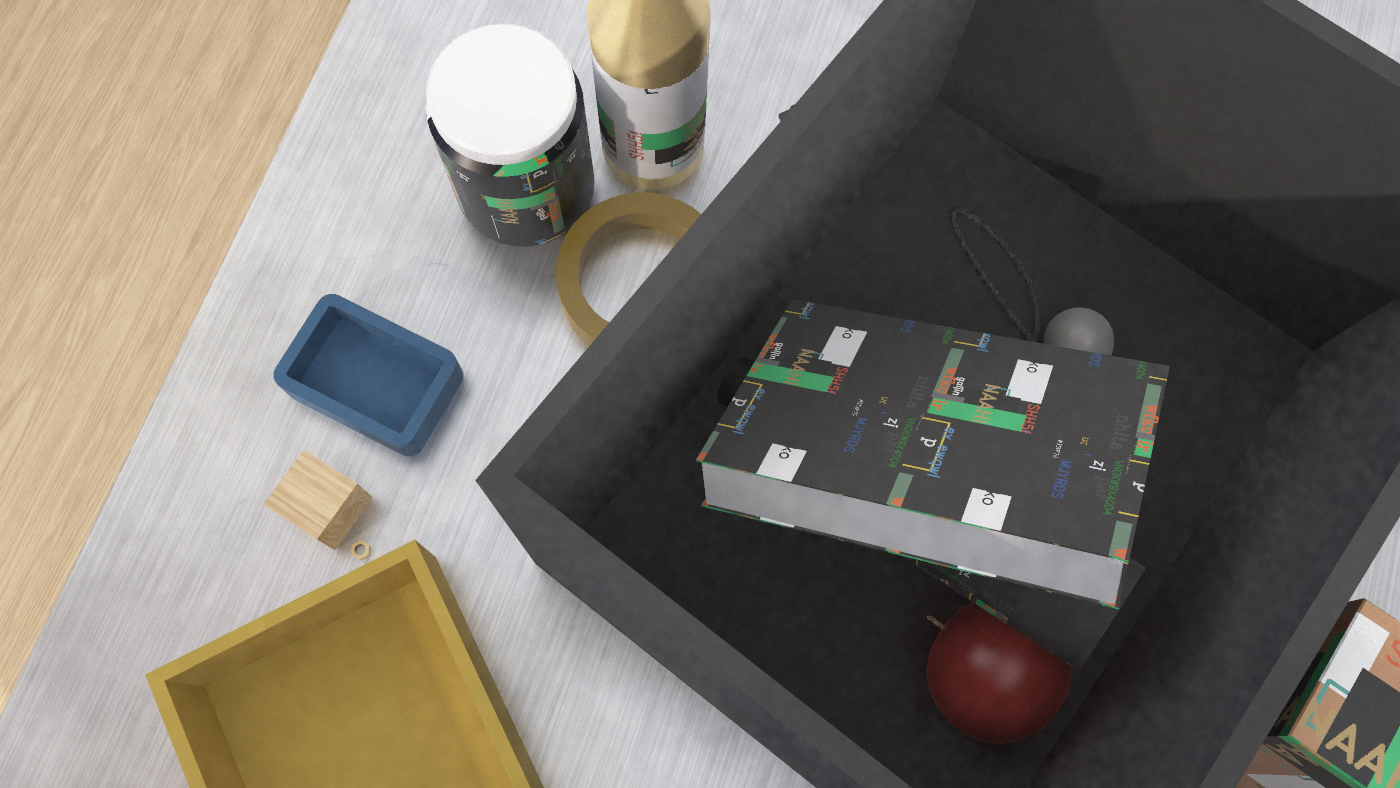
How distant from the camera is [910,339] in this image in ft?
2.025

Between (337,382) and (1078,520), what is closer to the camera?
(1078,520)

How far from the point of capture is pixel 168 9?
1656mm

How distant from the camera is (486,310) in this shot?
732 mm

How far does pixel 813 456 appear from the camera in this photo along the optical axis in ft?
1.830

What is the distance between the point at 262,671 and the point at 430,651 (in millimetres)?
92

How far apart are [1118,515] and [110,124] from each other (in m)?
1.512

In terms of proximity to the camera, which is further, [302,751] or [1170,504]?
[1170,504]

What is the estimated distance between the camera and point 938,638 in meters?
0.637

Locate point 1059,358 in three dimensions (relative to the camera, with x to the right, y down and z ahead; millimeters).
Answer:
(178, -18, 596)

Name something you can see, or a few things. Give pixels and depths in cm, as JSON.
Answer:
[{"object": "jar", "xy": [511, 133], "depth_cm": 63.4}, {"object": "ball", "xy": [1080, 331], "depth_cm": 69.1}]

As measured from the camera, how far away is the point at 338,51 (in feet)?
2.562

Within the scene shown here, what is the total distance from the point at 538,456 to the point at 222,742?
0.293m

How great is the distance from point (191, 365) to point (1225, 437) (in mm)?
617

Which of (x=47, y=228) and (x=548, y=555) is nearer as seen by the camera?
(x=548, y=555)

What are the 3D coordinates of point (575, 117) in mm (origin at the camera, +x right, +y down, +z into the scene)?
(-68, -151, 656)

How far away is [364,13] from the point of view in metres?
0.789

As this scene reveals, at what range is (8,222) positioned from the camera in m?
1.561
